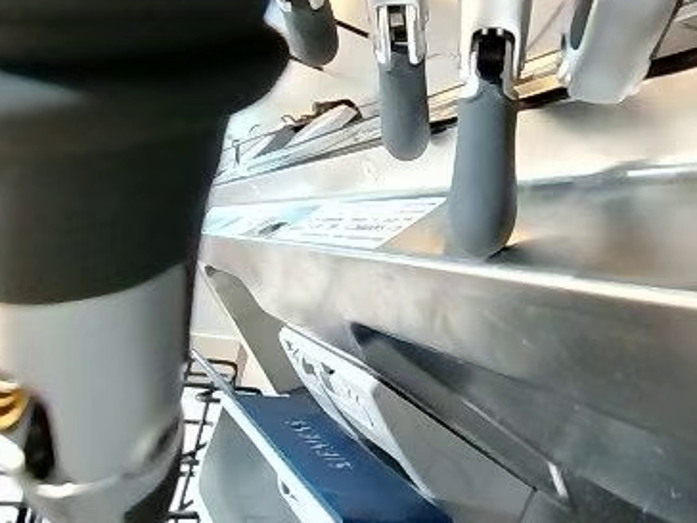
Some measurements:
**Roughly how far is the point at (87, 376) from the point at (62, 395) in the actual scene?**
0.4 centimetres.

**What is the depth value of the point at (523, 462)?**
17.8 centimetres.

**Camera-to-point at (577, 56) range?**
9.5 centimetres.

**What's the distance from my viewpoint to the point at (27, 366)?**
7.4 centimetres.

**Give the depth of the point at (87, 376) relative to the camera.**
7.7 centimetres.

